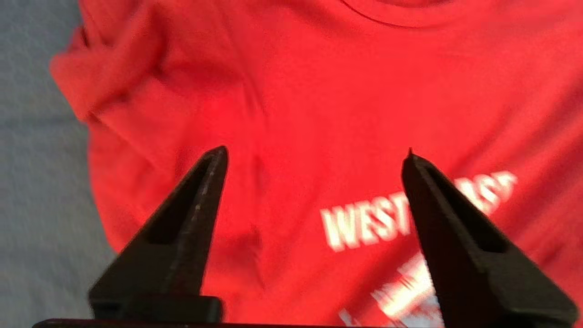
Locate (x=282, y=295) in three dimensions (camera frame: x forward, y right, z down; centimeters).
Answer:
(18.2, -0.6, 7.8)

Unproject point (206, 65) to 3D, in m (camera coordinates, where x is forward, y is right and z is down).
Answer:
(0.147, -0.043, -0.052)

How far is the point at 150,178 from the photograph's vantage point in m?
0.146

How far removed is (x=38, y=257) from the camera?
0.148 meters

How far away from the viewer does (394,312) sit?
202 mm

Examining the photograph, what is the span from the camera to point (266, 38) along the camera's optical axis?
0.156m

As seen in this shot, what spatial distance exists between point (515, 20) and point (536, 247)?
17.5cm

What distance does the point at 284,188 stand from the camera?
0.562ft

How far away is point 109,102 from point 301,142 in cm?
9.8

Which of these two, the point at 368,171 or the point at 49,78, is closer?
the point at 49,78

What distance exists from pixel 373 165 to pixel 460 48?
0.322ft

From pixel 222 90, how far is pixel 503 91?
19.7 cm

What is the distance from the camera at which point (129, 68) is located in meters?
0.135

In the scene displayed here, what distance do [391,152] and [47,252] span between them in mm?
201

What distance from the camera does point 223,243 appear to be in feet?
0.540

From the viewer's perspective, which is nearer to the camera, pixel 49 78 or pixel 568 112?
pixel 49 78

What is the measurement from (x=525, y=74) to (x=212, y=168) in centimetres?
23.7

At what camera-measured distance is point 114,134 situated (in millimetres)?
137

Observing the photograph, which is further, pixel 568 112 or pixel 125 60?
pixel 568 112

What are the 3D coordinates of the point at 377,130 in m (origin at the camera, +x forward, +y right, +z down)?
(0.185, 0.053, -0.024)

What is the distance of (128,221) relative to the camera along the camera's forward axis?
0.478 feet
